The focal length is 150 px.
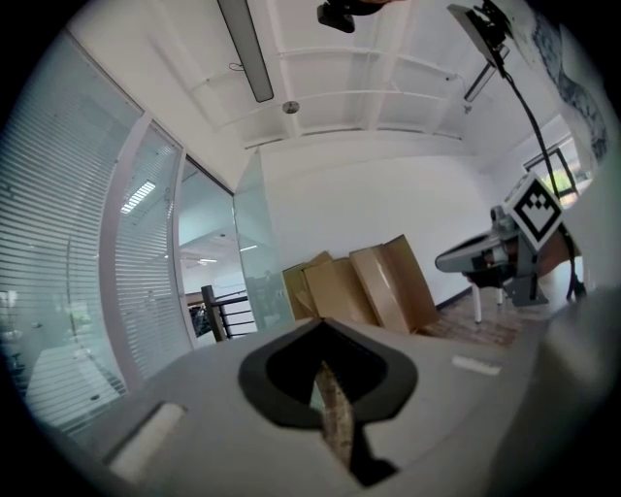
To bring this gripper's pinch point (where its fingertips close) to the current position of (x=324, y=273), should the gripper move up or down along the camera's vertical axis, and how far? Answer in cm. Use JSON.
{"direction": "down", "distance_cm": 20.3}

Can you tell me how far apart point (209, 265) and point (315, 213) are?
13.800ft

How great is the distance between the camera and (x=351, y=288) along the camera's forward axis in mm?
1380

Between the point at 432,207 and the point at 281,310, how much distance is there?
2.26m

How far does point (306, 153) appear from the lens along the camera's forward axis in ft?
6.71

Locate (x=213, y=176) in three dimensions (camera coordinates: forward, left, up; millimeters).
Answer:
(1206, 1010, 714)

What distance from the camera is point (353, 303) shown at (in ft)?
4.33

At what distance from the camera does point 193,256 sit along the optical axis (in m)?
4.10

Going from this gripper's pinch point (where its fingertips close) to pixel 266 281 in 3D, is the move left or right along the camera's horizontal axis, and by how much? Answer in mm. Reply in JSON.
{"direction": "left", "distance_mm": 383}

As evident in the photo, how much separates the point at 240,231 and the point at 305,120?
208.5 cm

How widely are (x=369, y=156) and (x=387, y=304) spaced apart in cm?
212.8

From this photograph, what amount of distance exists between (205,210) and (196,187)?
597mm

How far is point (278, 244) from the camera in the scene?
5.674 ft

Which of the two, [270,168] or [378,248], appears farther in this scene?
[270,168]

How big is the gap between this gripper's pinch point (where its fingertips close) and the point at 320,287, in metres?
1.28

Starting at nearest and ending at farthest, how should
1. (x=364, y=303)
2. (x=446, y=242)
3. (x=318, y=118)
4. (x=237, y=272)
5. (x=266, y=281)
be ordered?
(x=266, y=281)
(x=364, y=303)
(x=446, y=242)
(x=318, y=118)
(x=237, y=272)

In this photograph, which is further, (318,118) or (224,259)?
(224,259)

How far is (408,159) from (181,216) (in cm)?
397.1

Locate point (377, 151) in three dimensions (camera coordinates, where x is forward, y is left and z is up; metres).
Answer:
(2.028, -1.035, 1.564)

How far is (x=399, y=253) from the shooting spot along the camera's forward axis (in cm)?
152.6

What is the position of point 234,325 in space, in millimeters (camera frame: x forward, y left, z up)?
(1932, 1246, -1220)

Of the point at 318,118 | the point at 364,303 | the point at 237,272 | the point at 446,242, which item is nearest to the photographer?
the point at 364,303

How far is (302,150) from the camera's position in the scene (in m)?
2.07

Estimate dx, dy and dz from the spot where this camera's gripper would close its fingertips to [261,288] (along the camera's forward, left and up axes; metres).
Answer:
(1.057, 0.458, -0.300)

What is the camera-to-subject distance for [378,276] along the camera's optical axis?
1.39 m

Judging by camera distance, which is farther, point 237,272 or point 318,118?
point 237,272

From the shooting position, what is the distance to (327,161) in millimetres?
2008
